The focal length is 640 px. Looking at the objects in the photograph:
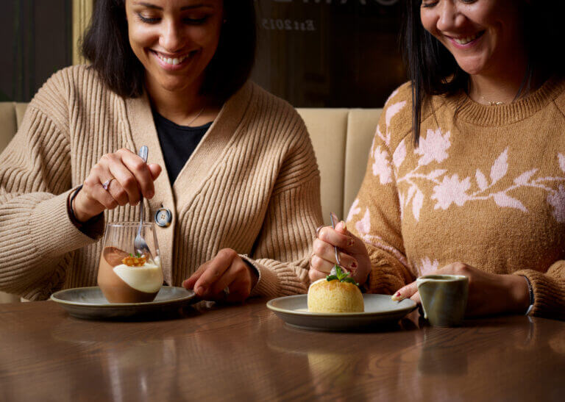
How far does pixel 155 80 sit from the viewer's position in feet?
5.32

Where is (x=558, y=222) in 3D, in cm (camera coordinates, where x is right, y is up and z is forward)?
(60, -5, 138)

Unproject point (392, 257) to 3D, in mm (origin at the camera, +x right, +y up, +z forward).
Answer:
(258, -133, 1501)

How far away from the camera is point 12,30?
262 centimetres

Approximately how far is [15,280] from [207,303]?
0.46 meters

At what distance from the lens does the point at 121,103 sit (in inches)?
63.2

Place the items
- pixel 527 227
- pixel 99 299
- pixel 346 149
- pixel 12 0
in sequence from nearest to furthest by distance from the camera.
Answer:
pixel 99 299 → pixel 527 227 → pixel 346 149 → pixel 12 0

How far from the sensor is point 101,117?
1593 millimetres

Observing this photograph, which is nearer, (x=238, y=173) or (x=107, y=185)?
(x=107, y=185)

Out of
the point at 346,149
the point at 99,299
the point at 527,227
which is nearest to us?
the point at 99,299

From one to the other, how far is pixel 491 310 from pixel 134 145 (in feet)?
3.02

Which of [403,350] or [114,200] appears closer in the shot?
[403,350]

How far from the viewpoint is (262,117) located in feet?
5.50

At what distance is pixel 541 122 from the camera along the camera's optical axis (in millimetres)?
1430

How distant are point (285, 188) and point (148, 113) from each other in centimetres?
39

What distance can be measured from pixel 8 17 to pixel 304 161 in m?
1.65

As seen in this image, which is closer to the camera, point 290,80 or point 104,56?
point 104,56

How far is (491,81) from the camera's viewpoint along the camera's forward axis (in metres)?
1.51

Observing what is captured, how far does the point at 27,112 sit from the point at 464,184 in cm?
107

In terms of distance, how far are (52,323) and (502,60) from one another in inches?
43.6

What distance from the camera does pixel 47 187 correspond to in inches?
60.7

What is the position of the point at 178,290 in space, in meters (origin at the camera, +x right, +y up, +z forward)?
(-0.19, -0.17, 1.19)

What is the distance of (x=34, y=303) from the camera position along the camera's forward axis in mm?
1176
